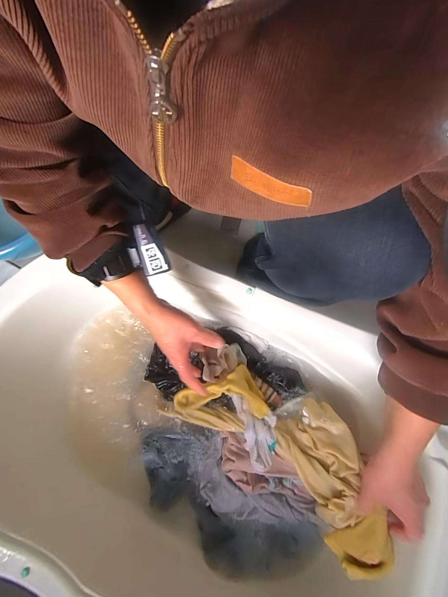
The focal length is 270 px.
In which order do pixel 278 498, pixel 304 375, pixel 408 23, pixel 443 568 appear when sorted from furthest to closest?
pixel 304 375 → pixel 278 498 → pixel 443 568 → pixel 408 23

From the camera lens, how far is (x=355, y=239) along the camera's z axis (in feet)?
0.709

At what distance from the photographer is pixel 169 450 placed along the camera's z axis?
0.535m

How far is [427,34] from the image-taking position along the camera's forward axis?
0.099 meters

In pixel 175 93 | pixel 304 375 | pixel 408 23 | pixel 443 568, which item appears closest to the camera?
pixel 408 23

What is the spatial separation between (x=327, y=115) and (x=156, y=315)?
300mm

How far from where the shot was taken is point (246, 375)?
0.527 meters

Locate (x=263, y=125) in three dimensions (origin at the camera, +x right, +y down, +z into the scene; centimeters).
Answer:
(2.3, -10.1, 15.8)

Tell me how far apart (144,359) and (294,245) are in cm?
45.1

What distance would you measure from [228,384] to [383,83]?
43.7cm

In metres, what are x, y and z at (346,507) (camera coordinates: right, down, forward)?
(0.186, 0.318, 0.411)

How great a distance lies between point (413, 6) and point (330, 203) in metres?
0.082

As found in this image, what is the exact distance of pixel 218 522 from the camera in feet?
1.641

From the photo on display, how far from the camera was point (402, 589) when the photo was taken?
1.205ft

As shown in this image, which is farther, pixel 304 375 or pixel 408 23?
pixel 304 375

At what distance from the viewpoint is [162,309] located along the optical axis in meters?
0.374

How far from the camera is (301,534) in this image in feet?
1.609

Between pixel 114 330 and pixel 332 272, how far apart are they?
19.54 inches

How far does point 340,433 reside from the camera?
17.79 inches

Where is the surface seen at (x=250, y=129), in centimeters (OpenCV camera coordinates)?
(1.6, -10.4, 16.5)

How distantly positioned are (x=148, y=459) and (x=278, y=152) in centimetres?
57.3

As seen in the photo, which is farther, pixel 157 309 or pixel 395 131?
pixel 157 309

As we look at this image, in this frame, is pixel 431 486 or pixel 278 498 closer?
pixel 431 486
